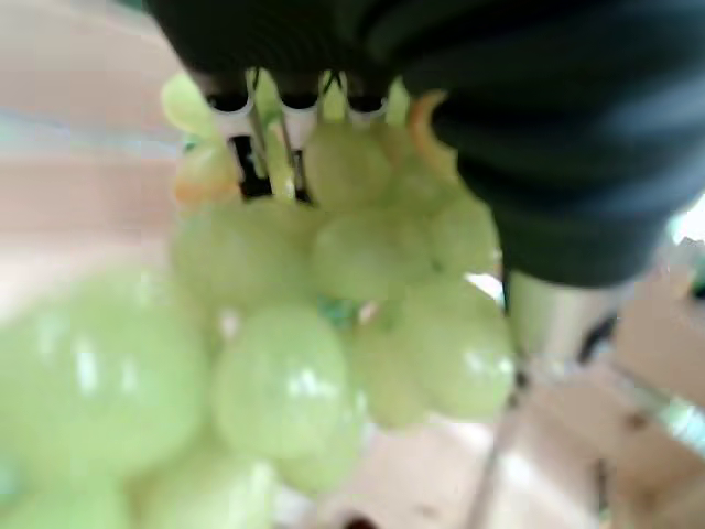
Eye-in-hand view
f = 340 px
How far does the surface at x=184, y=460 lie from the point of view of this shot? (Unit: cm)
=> 8.1 cm
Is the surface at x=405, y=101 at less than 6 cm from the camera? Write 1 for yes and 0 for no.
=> 0
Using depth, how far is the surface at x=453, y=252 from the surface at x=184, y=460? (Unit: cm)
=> 8.2 cm
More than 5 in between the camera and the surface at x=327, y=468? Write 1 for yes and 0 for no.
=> 0
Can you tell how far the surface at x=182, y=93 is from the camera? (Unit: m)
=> 0.121 m
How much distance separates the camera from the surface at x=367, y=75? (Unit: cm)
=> 8.0 cm
